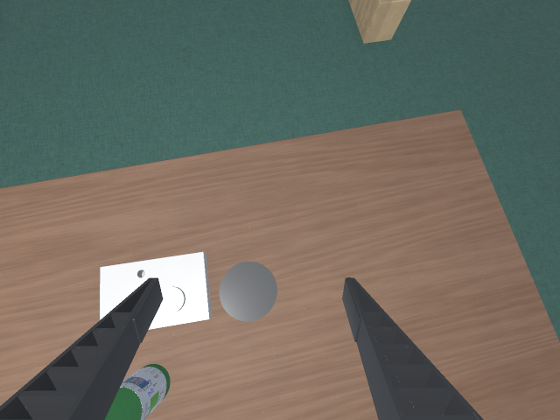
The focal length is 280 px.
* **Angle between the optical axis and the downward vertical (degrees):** 15
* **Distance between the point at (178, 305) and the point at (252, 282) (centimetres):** 10.7
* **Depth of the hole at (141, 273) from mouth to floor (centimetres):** 1.6
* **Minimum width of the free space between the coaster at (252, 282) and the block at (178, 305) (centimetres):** 1.5
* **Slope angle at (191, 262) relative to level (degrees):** 0
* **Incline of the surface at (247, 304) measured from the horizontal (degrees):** 0
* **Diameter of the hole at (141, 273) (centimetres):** 1.1
